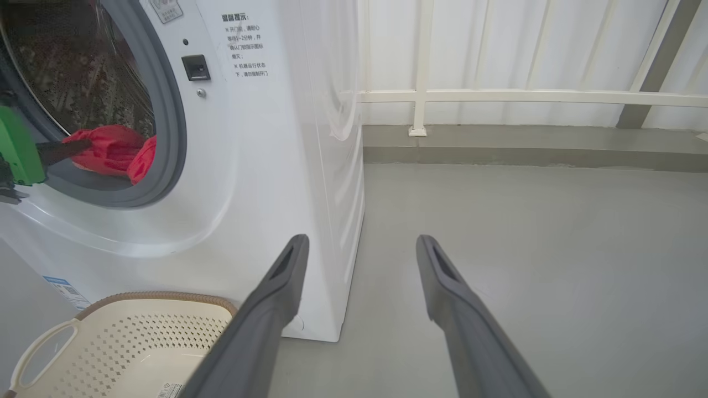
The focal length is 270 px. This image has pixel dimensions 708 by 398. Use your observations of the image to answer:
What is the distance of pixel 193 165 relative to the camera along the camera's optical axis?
0.317 metres

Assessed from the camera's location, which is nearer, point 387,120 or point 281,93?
point 281,93

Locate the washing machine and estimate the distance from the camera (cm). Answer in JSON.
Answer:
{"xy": [265, 166], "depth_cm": 28.1}

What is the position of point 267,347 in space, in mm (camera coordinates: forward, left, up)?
(67, 21, -32)

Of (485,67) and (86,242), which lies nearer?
(86,242)

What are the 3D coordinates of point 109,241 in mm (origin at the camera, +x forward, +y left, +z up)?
(419, 380, -35)

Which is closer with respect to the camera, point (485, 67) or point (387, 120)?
point (485, 67)

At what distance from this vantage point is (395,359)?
48.2 centimetres

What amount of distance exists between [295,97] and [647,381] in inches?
26.72

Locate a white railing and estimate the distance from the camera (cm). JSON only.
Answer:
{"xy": [420, 94], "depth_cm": 104.3}

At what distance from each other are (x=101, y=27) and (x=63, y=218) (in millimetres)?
433

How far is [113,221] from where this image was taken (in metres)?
0.398

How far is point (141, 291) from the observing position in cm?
47.2

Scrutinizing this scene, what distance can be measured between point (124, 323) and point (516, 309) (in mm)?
743

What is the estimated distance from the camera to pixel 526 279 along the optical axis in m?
0.601

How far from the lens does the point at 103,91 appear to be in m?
0.566

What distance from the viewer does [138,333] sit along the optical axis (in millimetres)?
490

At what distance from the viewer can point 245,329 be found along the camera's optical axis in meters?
0.068

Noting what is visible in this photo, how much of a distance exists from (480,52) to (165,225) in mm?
1134
